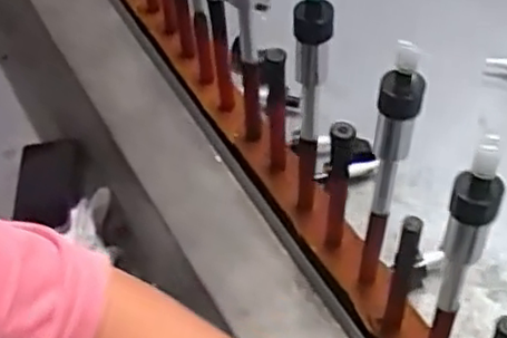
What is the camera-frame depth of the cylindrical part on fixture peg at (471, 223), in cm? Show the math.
Edge pixels: (492, 134), (448, 313)
Physical size across the line of sight ~ 11.8 cm
Apparent size = sqrt((492 - 448)**2 + (313 - 134)**2) = 184 px
Focal length ~ 750 px
Distance = focal length * physical size / apparent size = 750 * 11.8 / 184 = 48.1 cm
